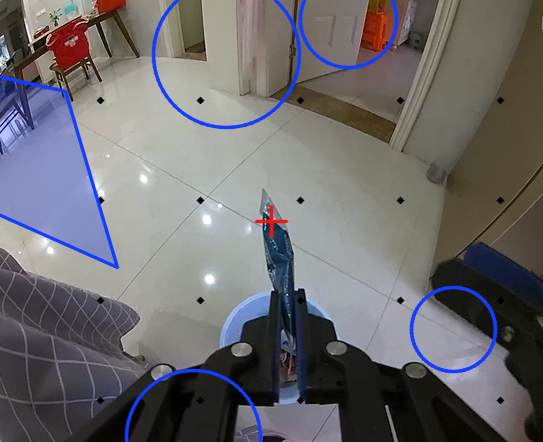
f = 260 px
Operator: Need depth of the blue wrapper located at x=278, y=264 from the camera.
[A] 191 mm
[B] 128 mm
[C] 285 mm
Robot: B
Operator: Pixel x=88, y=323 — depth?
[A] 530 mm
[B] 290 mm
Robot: B
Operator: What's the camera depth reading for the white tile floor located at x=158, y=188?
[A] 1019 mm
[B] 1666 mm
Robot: A
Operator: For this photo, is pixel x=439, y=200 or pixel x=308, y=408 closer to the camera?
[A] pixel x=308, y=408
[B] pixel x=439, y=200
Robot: A
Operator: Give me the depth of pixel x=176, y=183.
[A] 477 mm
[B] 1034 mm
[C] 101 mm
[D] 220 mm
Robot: B
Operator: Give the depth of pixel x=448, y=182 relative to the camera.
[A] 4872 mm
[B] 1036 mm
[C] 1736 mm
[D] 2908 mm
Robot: B
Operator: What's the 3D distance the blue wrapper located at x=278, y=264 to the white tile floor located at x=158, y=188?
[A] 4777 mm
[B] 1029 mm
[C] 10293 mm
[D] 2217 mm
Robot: B
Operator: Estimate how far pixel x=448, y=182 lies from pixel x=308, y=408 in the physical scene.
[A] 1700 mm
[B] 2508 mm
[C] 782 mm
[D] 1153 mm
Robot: D
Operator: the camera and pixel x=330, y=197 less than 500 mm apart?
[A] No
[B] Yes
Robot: A
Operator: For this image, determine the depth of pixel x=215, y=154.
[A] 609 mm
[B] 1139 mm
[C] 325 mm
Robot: B
